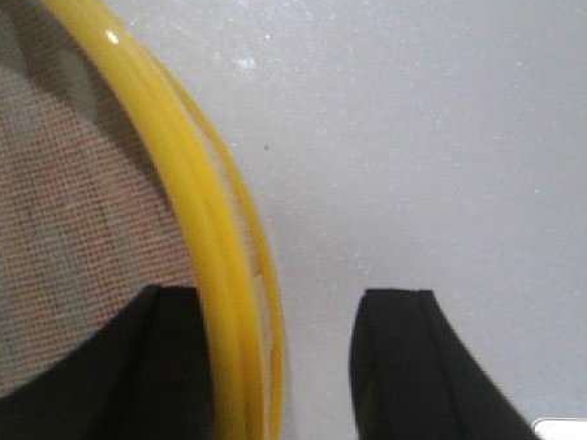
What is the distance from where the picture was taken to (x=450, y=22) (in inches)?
6.97

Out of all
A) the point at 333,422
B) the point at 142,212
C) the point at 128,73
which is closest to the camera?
the point at 128,73

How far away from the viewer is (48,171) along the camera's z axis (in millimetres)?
147

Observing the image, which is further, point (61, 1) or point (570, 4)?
point (570, 4)

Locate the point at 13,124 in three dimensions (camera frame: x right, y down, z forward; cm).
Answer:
(-6.6, -2.3, 14.9)

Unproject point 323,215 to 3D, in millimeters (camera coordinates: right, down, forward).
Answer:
(8, -1, 175)

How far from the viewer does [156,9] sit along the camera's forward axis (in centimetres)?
17.9

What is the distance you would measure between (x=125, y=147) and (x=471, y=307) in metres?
0.099

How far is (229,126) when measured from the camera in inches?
6.97

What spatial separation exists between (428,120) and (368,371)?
97 mm

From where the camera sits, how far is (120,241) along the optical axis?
0.469 feet

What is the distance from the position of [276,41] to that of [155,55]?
35 millimetres

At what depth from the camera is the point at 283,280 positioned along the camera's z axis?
175 millimetres

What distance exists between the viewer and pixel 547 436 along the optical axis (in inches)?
6.75

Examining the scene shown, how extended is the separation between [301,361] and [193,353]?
82mm

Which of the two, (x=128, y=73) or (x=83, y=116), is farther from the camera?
(x=83, y=116)

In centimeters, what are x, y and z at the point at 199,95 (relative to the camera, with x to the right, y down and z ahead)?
(-2.6, -3.5, 17.8)

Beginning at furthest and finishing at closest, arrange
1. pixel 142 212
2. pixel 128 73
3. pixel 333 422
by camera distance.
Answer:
pixel 333 422 → pixel 142 212 → pixel 128 73

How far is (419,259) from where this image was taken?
0.572 feet

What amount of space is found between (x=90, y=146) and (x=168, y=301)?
0.054 metres

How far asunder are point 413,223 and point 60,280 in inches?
3.59

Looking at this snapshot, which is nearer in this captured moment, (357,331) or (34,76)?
(357,331)

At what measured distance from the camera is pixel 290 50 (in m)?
0.178
